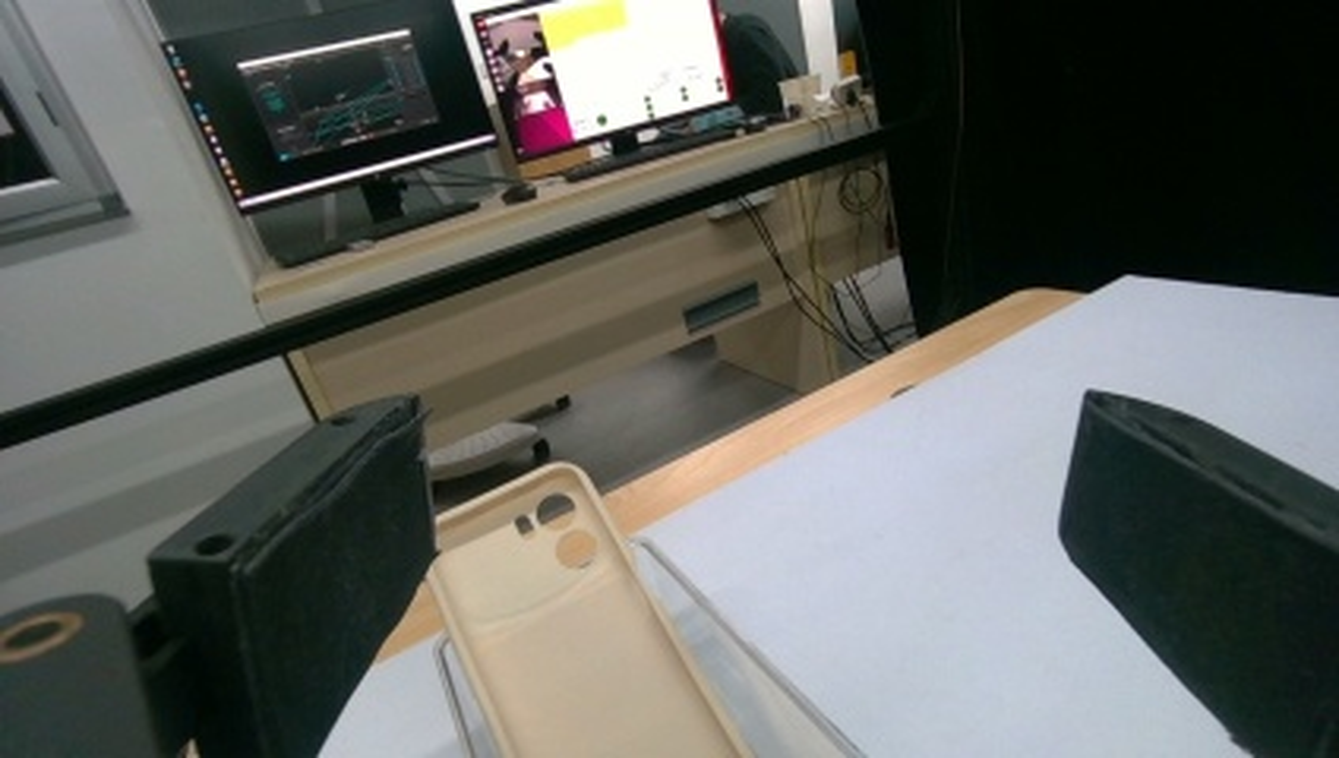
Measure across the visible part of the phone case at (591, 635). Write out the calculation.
True span ≈ 7.7 cm
Edges: (481, 701), (652, 600)
Span in pixels = sqrt((652 - 481)^2 + (701 - 600)^2) = 199 px
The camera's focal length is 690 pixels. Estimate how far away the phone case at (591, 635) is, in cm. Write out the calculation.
Distance = focal length * true span / span in pixels = 690 * 7.7 / 199 = 26.7 cm
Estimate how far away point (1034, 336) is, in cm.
56.2
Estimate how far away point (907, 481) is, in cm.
42.8
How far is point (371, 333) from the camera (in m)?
1.33
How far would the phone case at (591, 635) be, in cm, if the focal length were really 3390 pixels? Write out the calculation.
Distance = focal length * true span / span in pixels = 3390 * 7.7 / 199 = 131.2 cm
